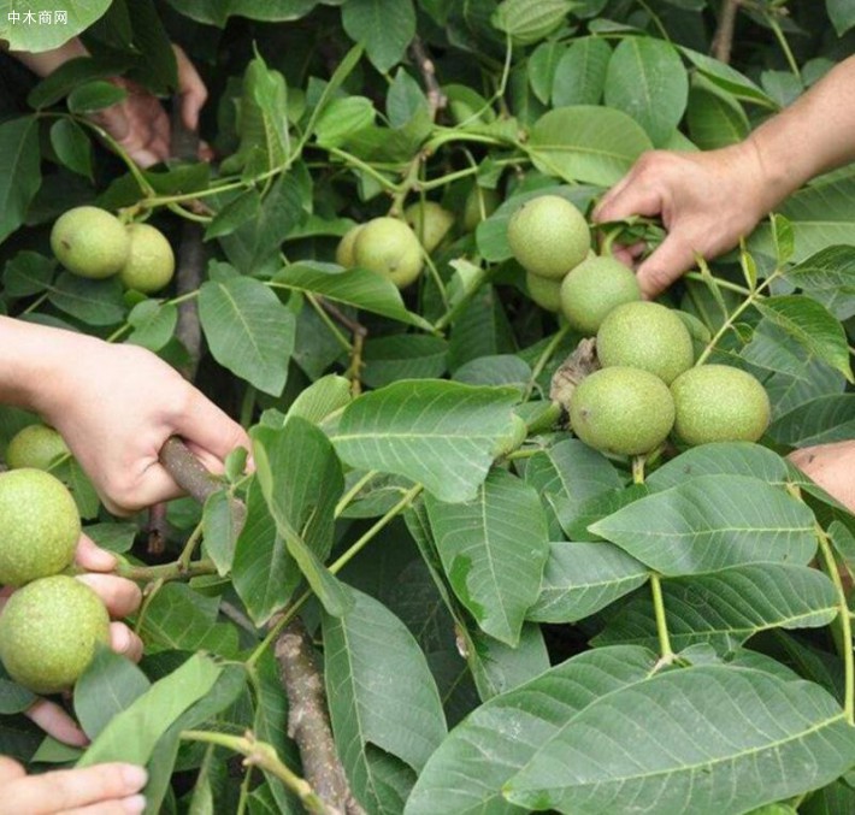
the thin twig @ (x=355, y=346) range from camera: 105.0 centimeters
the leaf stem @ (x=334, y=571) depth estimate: 75.5 centimeters
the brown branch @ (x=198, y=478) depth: 79.8 centimeters
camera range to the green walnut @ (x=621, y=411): 82.0 centimeters
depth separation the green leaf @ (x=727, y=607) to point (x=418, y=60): 38.9 centimeters
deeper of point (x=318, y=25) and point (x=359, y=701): Point (x=318, y=25)
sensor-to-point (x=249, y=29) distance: 118.4 centimeters
